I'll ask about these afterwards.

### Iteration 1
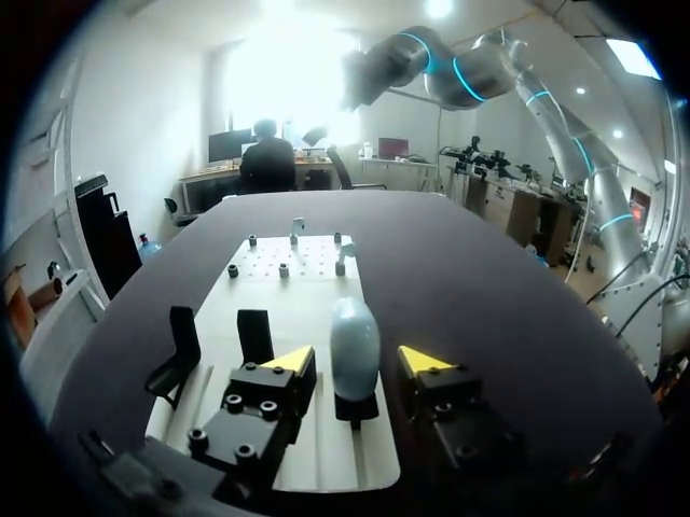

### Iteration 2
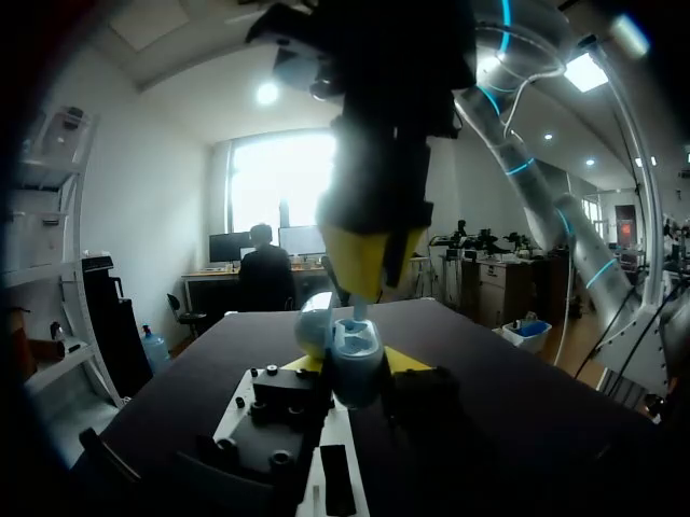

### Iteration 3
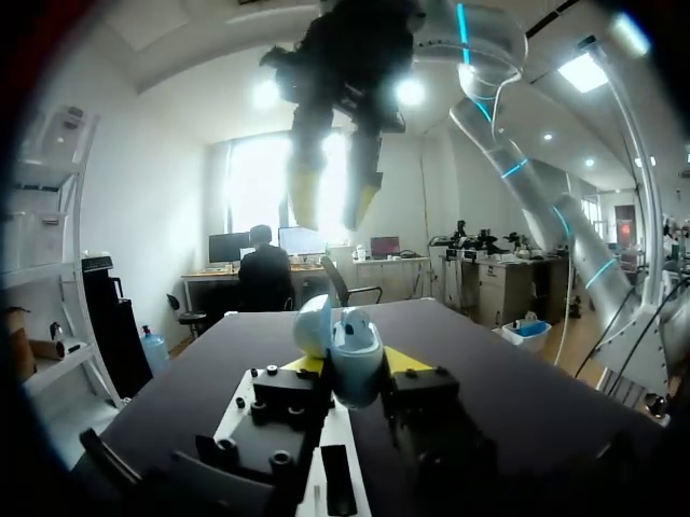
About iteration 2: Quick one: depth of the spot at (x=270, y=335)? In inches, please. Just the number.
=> 19.3
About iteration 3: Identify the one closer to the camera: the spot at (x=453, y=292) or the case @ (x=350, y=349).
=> case @ (x=350, y=349)
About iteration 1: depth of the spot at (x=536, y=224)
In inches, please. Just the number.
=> 57.0
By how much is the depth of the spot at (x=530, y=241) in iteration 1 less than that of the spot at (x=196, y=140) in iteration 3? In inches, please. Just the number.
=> 22.7
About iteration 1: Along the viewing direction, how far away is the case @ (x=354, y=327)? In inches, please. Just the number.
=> 3.7
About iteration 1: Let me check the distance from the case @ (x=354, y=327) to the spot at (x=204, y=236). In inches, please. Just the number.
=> 14.8
